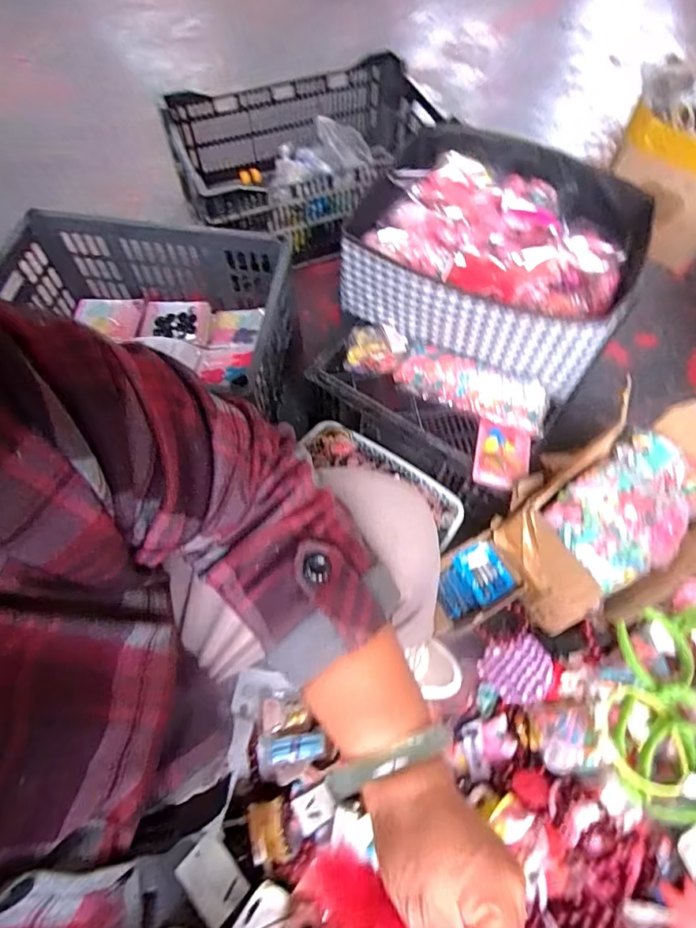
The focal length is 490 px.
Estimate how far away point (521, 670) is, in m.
0.712
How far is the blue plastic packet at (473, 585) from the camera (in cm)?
75.0
